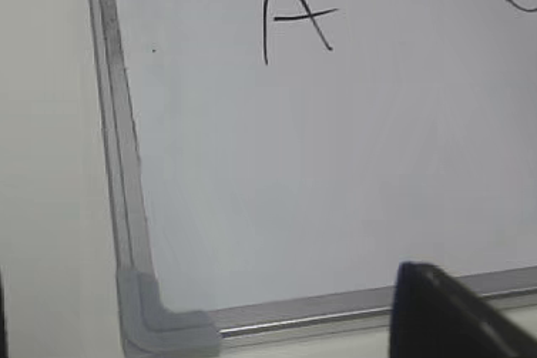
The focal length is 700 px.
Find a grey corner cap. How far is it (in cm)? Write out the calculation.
Pixel: (160, 337)
Endpoints: (120, 319), (199, 311)
Span in the image = √((199 − 120)² + (319 − 311)²) = 79 px
True span ≈ 4.0 cm
Distance from the camera = focal length × true span ÷ span in the image = 700 × 4.0 ÷ 79 = 35.4 cm
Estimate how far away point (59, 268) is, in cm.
37.3
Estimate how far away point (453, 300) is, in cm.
10.0
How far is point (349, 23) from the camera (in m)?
0.486
